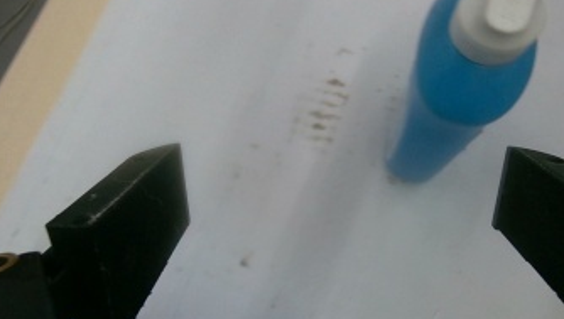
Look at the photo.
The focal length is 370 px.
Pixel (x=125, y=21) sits 15 inches from the camera.
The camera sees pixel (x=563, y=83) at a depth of 12 inches.
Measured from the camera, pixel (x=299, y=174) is 13 inches away.
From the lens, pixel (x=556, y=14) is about 13 inches away.
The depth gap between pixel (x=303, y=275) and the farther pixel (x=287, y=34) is 2 inches.
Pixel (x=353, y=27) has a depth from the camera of 14 inches.
